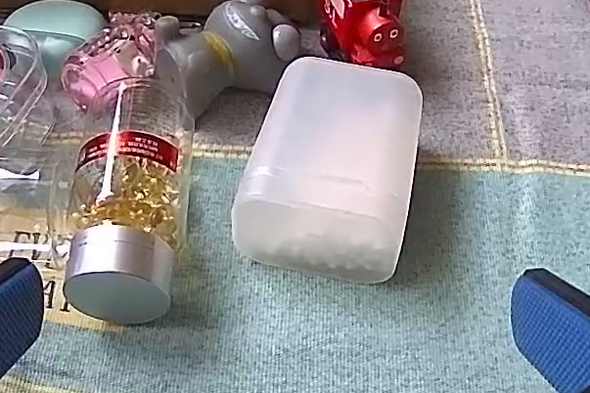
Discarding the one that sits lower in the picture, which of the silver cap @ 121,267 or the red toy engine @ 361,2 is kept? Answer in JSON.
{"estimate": "the red toy engine"}
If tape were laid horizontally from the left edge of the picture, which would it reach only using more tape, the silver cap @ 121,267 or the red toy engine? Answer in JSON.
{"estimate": "the red toy engine"}
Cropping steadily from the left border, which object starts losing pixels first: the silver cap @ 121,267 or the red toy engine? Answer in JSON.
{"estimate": "the silver cap"}
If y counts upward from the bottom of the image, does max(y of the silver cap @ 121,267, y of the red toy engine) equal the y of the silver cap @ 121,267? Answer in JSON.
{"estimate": "no"}
